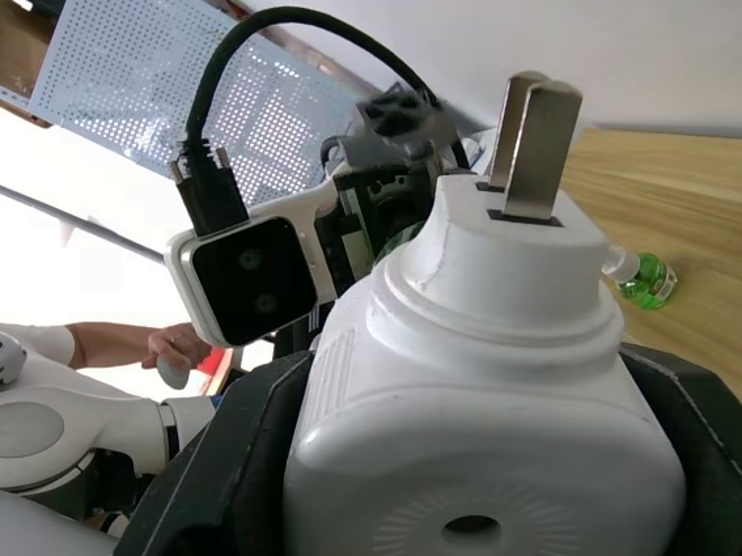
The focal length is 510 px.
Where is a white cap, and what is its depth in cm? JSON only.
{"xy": [619, 266], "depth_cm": 44.5}
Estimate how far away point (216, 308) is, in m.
0.181
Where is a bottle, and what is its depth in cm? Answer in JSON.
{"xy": [645, 279], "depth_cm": 44.8}
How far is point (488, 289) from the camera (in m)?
0.065
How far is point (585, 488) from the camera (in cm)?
6.7
